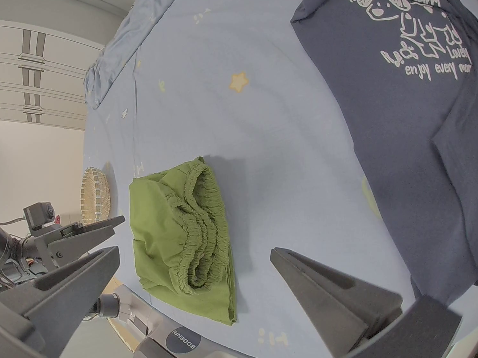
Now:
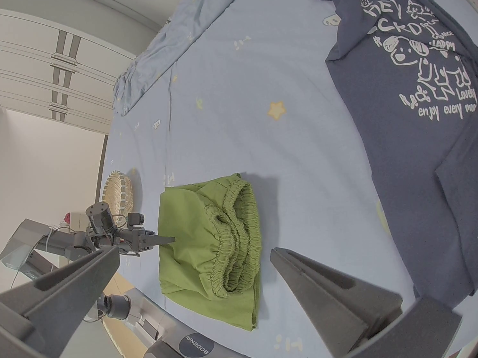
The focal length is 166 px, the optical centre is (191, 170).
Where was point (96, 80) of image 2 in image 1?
[66, 75]
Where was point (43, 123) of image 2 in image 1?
[20, 127]
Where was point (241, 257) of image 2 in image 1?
[209, 249]
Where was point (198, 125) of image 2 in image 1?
[161, 108]
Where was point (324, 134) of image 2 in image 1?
[293, 103]
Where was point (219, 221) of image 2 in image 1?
[181, 211]
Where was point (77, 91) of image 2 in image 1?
[48, 90]
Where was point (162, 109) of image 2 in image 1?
[128, 97]
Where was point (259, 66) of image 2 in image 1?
[219, 37]
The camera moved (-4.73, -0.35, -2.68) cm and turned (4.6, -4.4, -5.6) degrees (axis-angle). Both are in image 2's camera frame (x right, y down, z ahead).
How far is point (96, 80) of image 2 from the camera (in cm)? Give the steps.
Match in image 1: (66, 75)
Lens distortion: too large to triangulate
Depth by eye ≈ 134.2 cm
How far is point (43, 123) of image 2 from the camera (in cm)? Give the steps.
Match in image 1: (20, 127)
Lens distortion: too large to triangulate
Depth by eye ≈ 271.7 cm
